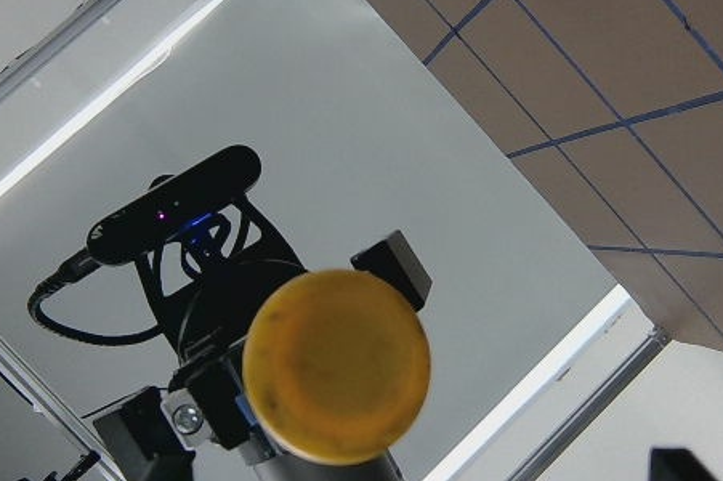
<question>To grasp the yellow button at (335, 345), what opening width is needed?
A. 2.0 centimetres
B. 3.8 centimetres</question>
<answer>B. 3.8 centimetres</answer>
